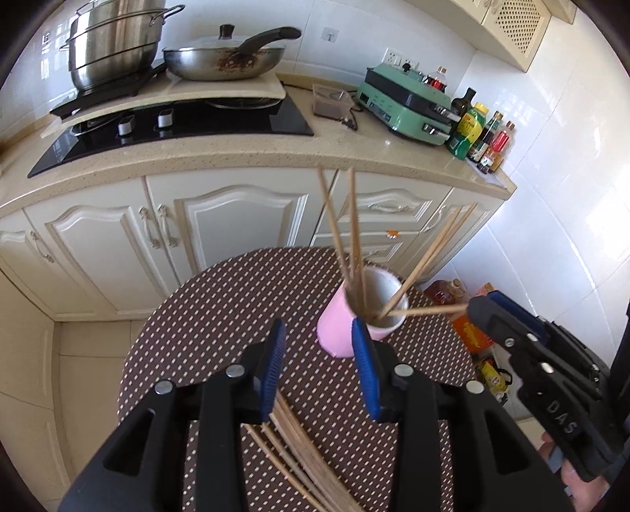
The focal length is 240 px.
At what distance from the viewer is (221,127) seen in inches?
16.60

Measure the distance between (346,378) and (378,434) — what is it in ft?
0.314

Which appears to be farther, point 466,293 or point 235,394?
point 466,293

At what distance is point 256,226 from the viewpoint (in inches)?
22.89

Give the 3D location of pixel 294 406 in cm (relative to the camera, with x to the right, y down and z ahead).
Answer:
(-2.8, 17.9, 26.5)

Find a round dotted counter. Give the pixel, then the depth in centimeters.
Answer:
(220, 315), 30.8 centimeters

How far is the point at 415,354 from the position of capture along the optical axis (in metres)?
0.346

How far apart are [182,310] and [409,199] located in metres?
0.622

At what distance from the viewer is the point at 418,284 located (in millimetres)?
1312

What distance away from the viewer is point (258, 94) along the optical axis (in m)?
0.409

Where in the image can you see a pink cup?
(346,322)

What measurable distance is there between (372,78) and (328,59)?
0.231 metres

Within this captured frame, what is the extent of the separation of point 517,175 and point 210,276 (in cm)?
113.0

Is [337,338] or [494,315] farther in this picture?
[337,338]

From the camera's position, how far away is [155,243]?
1.660 feet

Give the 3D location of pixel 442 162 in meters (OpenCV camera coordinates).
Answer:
(0.386, -0.314, 0.630)

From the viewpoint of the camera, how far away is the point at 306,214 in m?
0.595

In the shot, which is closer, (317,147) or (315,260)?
(315,260)

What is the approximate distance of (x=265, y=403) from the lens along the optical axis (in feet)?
0.231
